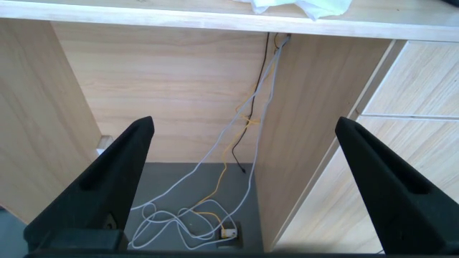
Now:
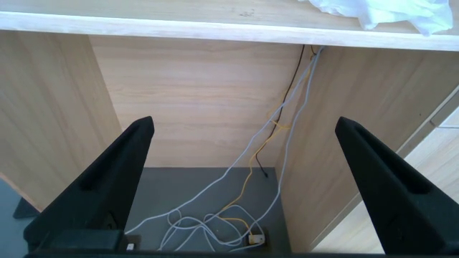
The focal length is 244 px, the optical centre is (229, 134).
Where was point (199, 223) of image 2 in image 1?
[172, 217]
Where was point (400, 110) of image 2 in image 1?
[336, 99]
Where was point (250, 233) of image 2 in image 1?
[222, 227]
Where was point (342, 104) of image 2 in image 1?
[298, 96]
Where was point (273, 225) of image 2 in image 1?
[246, 219]
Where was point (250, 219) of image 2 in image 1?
[224, 213]
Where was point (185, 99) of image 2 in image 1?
[156, 94]
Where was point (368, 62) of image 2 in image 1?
[316, 54]
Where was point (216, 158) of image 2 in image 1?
[194, 153]
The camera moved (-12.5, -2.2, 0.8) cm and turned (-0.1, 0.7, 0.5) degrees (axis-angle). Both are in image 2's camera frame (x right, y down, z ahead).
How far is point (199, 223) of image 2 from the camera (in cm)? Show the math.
Same point in image 1: (172, 217)
Lens distortion: small
Without the rotation = (172, 217) rotated by (0.1, -0.7, -0.5) degrees = (170, 217)
Parallax in x = 170 − 199 = -29 px
Pixels from centre = 170 − 229 = -59 px
Depth = (focal length × move right − pixels from centre × move ahead) ÷ parallax = (244 × (-12.5) − (-59) × 0.8) ÷ (-29) = (-3050 − (-47.2)) ÷ (-29) = -3002.8 ÷ (-29) = 103.5 cm
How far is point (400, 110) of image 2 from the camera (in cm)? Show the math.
Same point in image 1: (336, 99)
Lens distortion: small
Without the rotation = (336, 99) rotated by (0.1, -0.7, -0.5) degrees = (332, 98)
Parallax in x = 332 − 400 = -68 px
Pixels from centre = 332 − 229 = 103 px
Depth = (focal length × move right − pixels from centre × move ahead) ÷ parallax = (244 × (-12.5) − 103 × 0.8) ÷ (-68) = (-3050 − 82.4) ÷ (-68) = -3132.4 ÷ (-68) = 46.1 cm
